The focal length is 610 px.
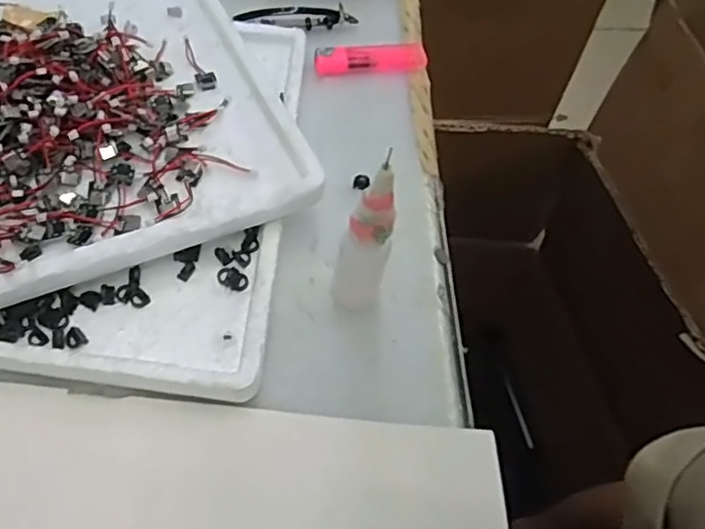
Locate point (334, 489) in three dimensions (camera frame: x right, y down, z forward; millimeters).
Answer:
(-10, 94, 276)

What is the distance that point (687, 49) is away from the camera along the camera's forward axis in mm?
882

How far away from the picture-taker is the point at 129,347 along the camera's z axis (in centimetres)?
29.2

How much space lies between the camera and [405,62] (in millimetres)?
448

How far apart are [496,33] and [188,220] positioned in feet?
1.867

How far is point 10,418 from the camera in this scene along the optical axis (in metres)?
0.273

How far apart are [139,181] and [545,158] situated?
0.372 meters

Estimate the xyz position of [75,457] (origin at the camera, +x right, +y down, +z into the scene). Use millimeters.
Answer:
(-124, 86, 268)

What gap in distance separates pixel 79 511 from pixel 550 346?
54.0cm

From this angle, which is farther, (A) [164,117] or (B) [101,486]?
(A) [164,117]

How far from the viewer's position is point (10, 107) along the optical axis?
0.987 ft

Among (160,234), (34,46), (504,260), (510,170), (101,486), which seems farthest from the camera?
(504,260)

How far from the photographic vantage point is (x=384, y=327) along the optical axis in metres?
0.333

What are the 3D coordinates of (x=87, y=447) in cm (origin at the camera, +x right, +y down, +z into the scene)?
(-12.0, 8.2, 27.1)

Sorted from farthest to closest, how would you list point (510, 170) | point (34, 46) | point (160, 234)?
point (510, 170)
point (34, 46)
point (160, 234)

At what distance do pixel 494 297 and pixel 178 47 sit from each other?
47.3 centimetres

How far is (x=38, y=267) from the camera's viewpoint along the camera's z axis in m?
0.276

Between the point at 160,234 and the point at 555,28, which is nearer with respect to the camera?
the point at 160,234

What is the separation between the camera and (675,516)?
342 mm

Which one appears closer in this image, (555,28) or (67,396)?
(67,396)

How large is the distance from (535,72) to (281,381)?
606 millimetres

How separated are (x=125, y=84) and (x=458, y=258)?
1.594 ft

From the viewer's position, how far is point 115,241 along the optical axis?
290 mm
